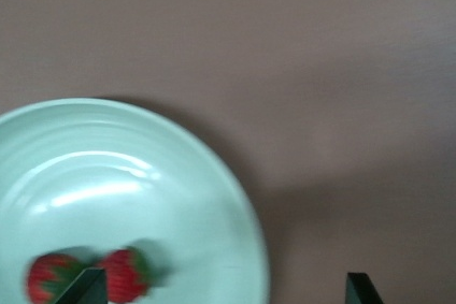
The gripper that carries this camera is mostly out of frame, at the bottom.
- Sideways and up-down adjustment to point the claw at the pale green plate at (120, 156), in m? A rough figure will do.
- Left by 0.07 meters, up by 0.05 meters
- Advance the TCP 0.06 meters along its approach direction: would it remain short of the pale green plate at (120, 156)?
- Yep
